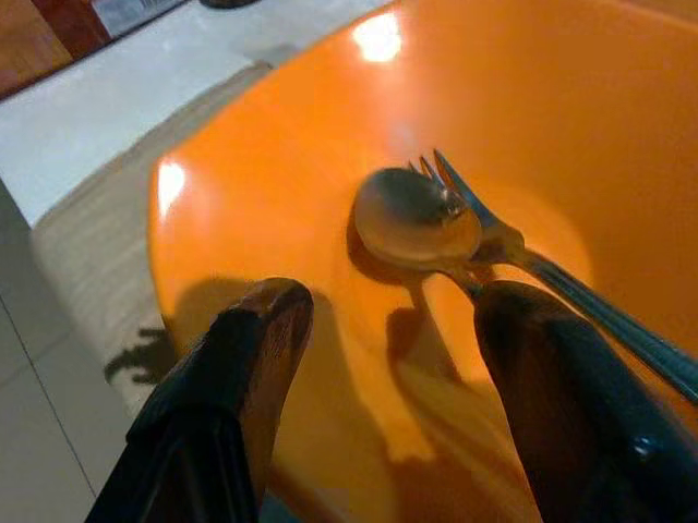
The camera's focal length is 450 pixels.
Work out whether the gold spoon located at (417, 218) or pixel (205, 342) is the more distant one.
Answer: I think the gold spoon located at (417, 218).
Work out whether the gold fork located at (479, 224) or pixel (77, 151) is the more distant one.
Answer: I think pixel (77, 151).
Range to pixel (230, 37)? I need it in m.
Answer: Pixel (230, 37) sits about 0.314 meters away.
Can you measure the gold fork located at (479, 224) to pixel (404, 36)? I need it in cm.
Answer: Just about 8.5 centimeters.
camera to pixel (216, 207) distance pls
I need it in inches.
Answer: I'd estimate 5.9 inches.
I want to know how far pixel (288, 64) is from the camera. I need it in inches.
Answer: Roughly 6.8 inches from the viewpoint.
